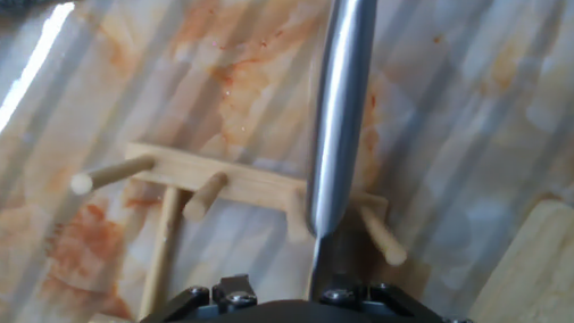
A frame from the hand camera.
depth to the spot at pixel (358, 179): 31.7 centimeters
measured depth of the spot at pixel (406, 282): 32.3 centimeters
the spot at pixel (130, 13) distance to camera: 30.8 centimeters
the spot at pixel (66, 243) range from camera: 32.3 centimeters
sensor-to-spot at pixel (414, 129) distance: 31.3 centimeters
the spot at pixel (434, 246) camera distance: 32.1 centimeters
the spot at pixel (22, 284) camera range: 32.6 centimeters
